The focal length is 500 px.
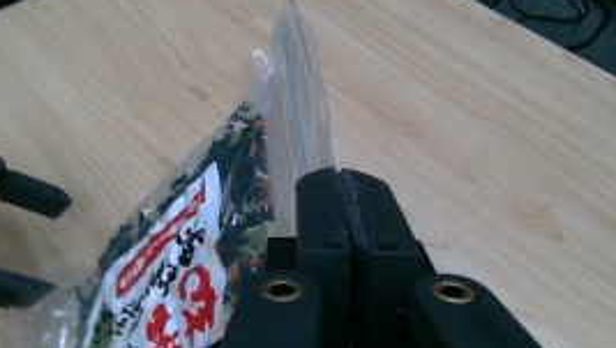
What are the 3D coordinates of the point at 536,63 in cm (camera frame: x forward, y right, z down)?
(43.6, 19.5, -9.4)

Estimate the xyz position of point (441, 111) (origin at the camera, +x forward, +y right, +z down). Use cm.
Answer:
(40.0, 10.5, -4.9)

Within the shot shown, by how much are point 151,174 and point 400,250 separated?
31.0 cm

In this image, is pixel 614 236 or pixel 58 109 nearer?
pixel 614 236

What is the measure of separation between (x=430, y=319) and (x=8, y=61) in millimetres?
481

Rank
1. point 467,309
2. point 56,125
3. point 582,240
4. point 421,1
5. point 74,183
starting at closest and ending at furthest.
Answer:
point 467,309, point 582,240, point 74,183, point 56,125, point 421,1

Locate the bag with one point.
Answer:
(176,263)

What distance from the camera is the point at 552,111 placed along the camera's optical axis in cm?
40.1

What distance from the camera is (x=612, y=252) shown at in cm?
32.5

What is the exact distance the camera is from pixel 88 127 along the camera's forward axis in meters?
0.390

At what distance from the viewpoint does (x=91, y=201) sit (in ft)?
1.140

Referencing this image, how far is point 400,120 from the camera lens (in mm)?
394

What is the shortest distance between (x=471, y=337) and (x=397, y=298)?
19mm

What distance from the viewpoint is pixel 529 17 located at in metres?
1.497

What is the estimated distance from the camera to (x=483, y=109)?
0.402 meters

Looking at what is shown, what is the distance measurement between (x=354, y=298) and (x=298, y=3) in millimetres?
445

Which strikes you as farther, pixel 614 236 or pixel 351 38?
pixel 351 38

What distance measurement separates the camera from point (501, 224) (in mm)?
337
